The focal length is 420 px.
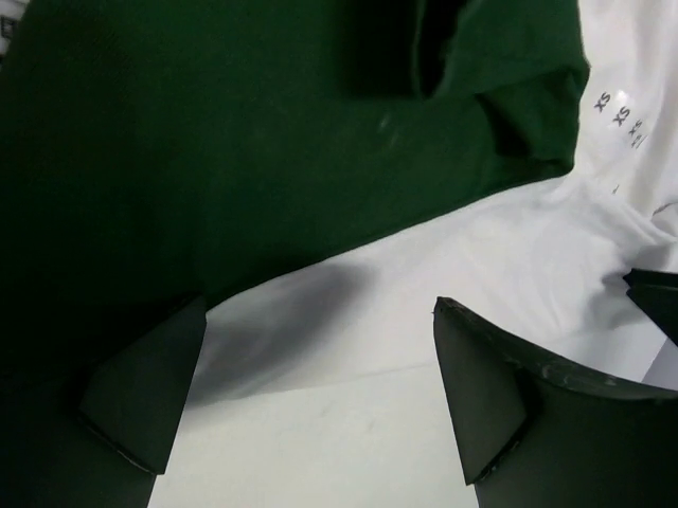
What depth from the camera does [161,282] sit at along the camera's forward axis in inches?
5.35

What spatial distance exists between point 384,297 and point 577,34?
0.14m

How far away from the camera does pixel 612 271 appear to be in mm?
360

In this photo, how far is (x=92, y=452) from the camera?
0.274 feet

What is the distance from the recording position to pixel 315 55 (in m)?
0.13

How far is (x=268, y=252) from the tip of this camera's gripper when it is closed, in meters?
0.03

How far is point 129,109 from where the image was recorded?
0.11 metres

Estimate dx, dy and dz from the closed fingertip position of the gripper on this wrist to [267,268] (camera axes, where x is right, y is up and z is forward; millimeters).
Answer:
(-19, 13, 8)

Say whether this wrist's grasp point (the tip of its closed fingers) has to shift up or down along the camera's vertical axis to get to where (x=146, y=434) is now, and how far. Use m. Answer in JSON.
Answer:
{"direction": "down", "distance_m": 0.029}

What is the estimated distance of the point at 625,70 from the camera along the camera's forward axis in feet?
0.79

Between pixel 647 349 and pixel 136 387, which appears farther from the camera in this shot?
pixel 647 349

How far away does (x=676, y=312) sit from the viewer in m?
0.32

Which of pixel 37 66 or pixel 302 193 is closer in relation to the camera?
pixel 37 66

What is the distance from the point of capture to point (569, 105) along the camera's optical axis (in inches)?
7.64

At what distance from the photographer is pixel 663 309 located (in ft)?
1.08

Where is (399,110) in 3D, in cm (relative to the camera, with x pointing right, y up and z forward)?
(2.6, 5.6, 15.8)

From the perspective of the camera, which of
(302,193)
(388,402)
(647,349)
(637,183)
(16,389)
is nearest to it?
(16,389)

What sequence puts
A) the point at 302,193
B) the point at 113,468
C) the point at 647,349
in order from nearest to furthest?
the point at 113,468, the point at 302,193, the point at 647,349

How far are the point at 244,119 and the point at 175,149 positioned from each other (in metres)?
0.02

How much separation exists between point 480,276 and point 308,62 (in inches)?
6.43

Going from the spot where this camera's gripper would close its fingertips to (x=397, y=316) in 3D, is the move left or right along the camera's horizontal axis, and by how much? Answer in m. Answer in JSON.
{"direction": "right", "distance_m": 0.040}

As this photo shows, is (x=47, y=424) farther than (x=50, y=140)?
No

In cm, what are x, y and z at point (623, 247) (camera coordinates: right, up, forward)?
(24.9, 0.9, 35.1)

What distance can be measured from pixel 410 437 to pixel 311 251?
177mm

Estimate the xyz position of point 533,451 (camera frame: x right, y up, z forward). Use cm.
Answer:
(3.7, -3.5, 7.4)

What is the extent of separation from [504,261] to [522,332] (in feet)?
0.28

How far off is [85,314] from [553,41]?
20.0cm
